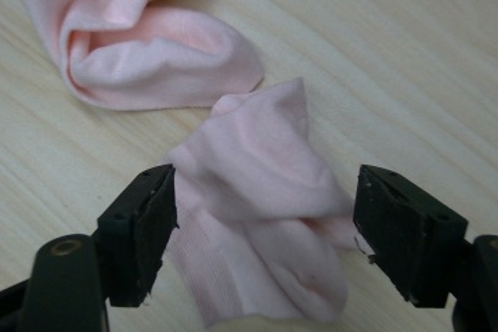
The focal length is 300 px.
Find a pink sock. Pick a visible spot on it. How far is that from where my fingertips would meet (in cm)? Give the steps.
Where the fingertips would meet: at (264, 183), depth ≈ 11.2 cm
Pink sock: at (144, 57), depth ≈ 13.5 cm
Forward = object depth − fingertip depth = 13.5 − 11.2 = 2.3 cm
Right of the fingertips ≈ -5.2 cm
Down from the fingertips ≈ -5.5 cm
Distance = √(forward² + right² + down²) = √(2.3² + (-5.2)² + (-5.5)²) = 7.9 cm
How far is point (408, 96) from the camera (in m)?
0.138
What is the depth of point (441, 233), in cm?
6.4
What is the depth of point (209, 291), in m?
0.133
